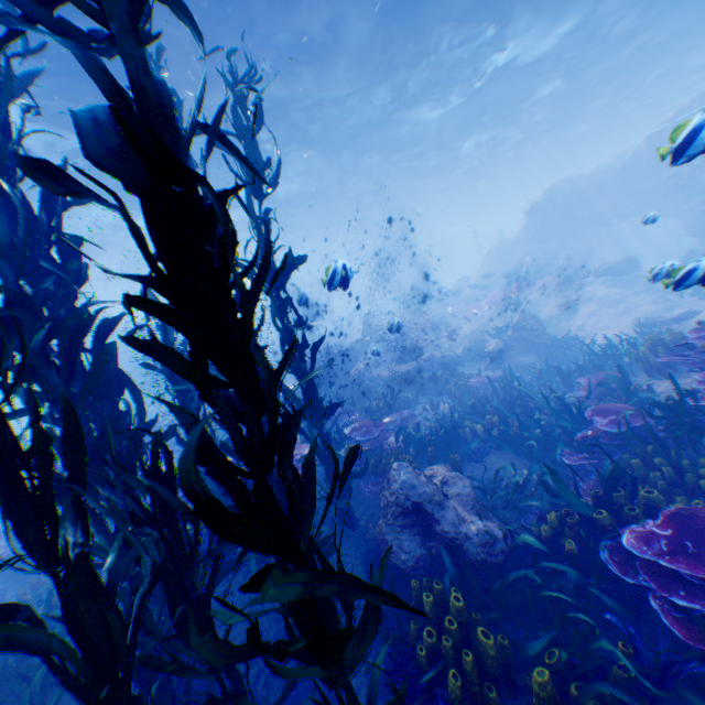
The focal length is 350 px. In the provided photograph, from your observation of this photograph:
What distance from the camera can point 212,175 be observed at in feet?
60.6

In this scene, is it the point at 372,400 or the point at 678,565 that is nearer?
the point at 678,565

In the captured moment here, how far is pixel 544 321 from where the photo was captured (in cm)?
1747

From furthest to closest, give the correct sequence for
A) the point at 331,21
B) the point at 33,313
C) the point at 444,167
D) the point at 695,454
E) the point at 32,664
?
the point at 444,167 > the point at 331,21 > the point at 695,454 > the point at 32,664 > the point at 33,313

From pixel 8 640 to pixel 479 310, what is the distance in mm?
25417

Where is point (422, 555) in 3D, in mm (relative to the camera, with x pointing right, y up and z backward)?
(943, -2739, -4750)

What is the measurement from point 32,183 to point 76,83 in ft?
22.3

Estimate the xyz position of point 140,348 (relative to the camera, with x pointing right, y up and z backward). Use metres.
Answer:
(-0.90, 0.02, -1.50)

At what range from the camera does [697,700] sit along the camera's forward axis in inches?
104

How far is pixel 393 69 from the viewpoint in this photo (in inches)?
554

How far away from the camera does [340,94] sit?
14.7 m

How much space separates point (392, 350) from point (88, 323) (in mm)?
29135

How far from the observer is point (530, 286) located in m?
23.3

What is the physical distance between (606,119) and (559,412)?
30259 mm

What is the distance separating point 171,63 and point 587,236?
26.9 meters

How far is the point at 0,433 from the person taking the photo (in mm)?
1565

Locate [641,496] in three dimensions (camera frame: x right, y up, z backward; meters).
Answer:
(3.71, -1.84, -4.52)

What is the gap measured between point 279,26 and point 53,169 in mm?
12893

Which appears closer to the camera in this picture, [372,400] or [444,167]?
[372,400]

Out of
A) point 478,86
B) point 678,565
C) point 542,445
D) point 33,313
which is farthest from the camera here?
point 478,86

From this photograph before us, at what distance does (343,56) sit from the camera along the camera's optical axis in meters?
12.6

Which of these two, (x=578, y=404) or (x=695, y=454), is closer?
(x=695, y=454)

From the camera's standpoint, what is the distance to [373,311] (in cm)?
2944
